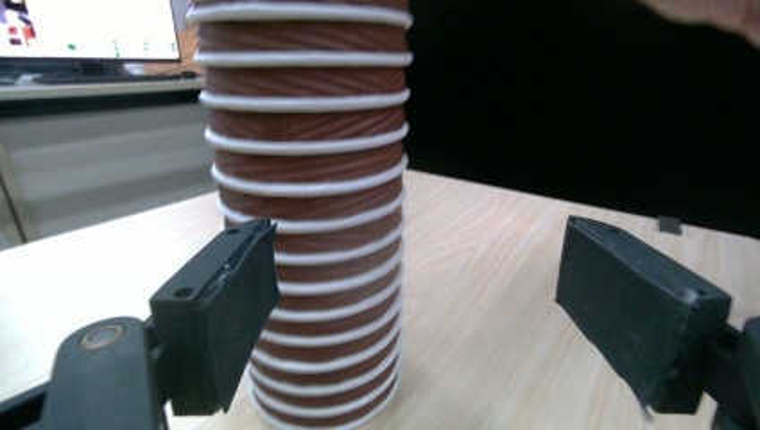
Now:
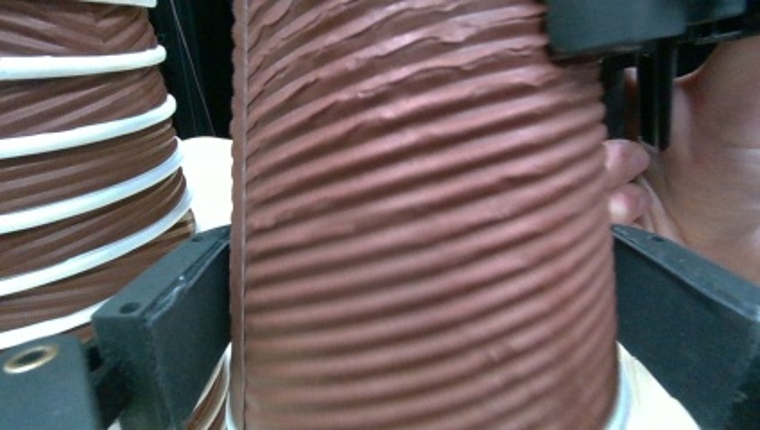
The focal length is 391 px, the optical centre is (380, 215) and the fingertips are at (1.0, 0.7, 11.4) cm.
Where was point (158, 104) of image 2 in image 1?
[402, 126]
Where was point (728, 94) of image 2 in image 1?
out of view
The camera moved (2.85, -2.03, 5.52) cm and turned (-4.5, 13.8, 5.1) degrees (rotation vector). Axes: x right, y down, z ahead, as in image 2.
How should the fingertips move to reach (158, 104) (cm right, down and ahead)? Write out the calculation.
Same point in image 1: (402, 126)
Lens distortion: small
Without the rotation = (402, 126) rotated by (4.5, -13.8, -5.1) degrees = (297, 94)
Parallax in x = 297 - 158 = 139 px
Pixels from centre = 297 - 380 = -83 px
Depth = (focal length × move right - pixels from centre × move ahead) / parallax = (391 × 2.85 - (-83) × 5.52) / 139 = (1114.35 - (-458.16)) / 139 = 1572.51 / 139 = 11.3 cm
Right of the camera = (x - centre x) × depth / focal length = (158 - 380) × 11.3 / 391 = -6.4 cm
Down from the camera = (y - centre y) × depth / focal length = (104 - 215) × 11.3 / 391 = -3.2 cm
Offset = (right, down, depth) - fingertips = (-6.4, -3.2, 11.3) - (1.0, 0.7, 11.4) = (-7.4, -3.9, -0.1) cm
Is that point where the fingertips would close? no
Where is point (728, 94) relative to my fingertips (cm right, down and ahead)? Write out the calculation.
Same point in image 1: out of view, so can't triangulate
Estimated depth ≈ 11.9 cm
Right of the camera = (x - centre x) × depth / focal length = (728 - 380) × 11.9 / 391 = 10.6 cm
Down from the camera = (y - centre y) × depth / focal length = (94 - 215) × 11.9 / 391 = -3.7 cm
Offset = (right, down, depth) - fingertips = (10.6, -3.7, 11.9) - (1.0, 0.7, 11.4) = (9.6, -4.4, 0.5) cm
Is that point where the fingertips would close? no
